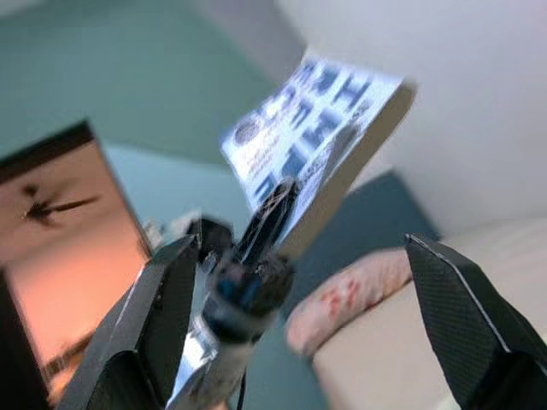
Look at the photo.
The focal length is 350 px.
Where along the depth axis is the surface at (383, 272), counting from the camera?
117 cm

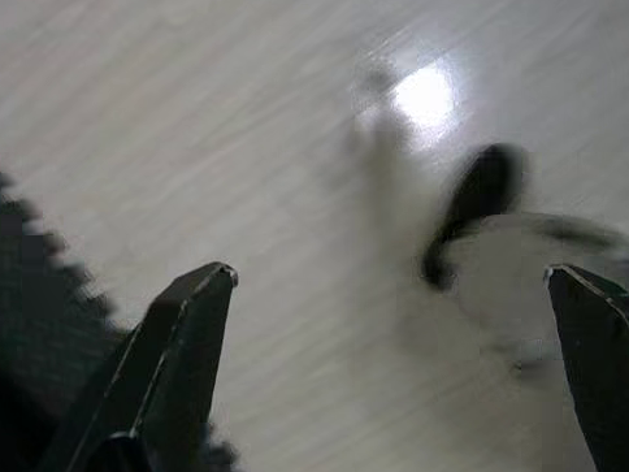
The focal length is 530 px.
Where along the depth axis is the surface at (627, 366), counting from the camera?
8 cm

